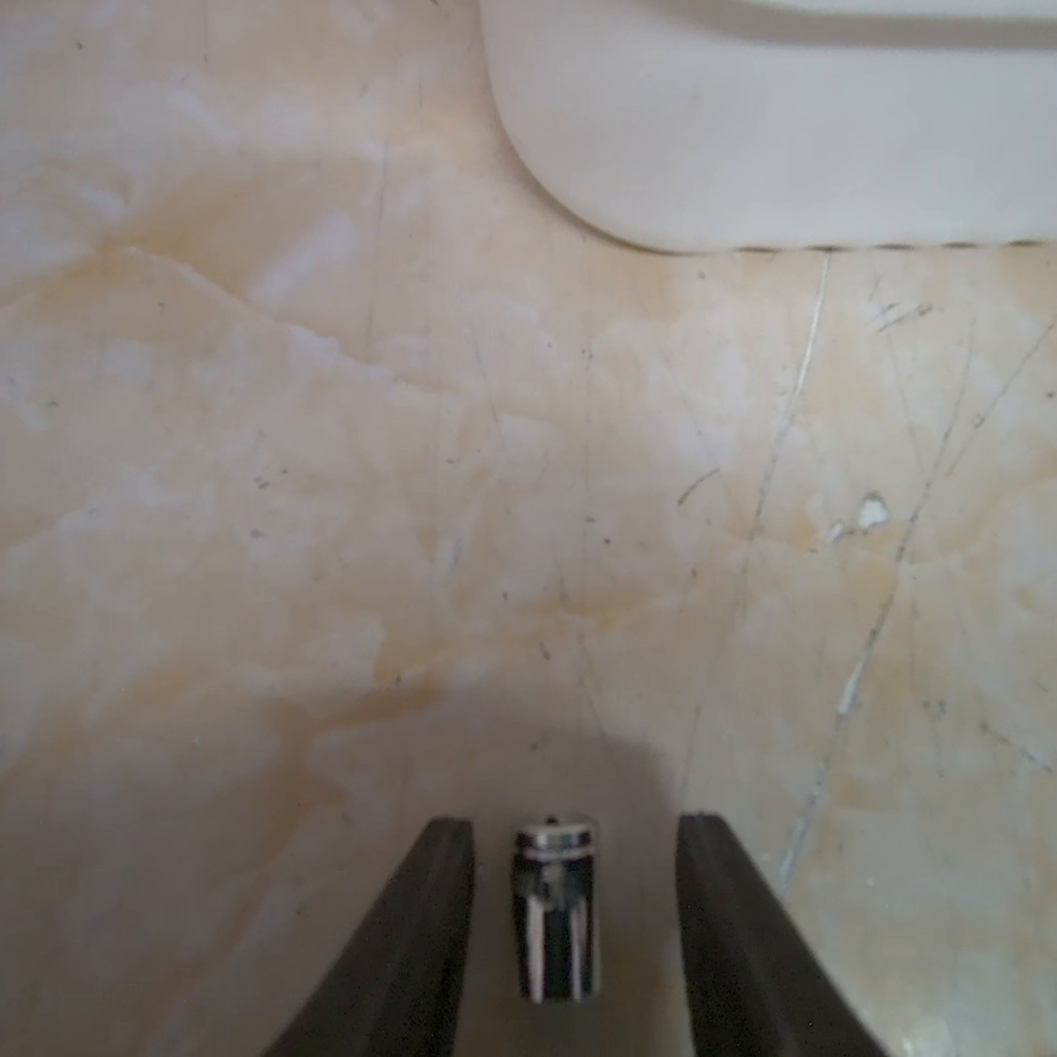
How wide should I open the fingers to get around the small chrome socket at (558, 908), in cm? approximately 1.2 centimeters
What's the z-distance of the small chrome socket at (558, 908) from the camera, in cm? approximately 9.1 centimeters
